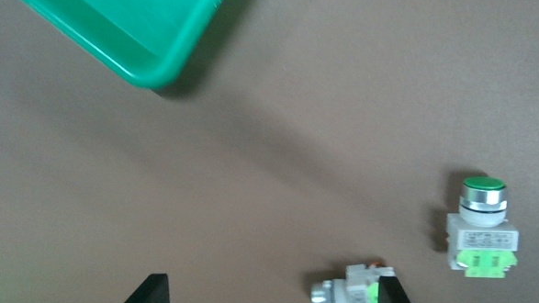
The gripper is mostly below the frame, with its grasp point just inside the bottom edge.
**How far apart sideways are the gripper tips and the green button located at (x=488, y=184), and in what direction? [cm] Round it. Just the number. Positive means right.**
13

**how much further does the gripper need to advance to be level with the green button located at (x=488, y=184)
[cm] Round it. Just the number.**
7

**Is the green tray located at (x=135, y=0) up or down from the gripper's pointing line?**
up

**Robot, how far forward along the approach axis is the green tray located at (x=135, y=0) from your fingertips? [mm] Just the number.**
103

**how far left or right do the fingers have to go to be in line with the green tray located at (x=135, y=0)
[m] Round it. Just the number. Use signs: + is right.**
-0.10

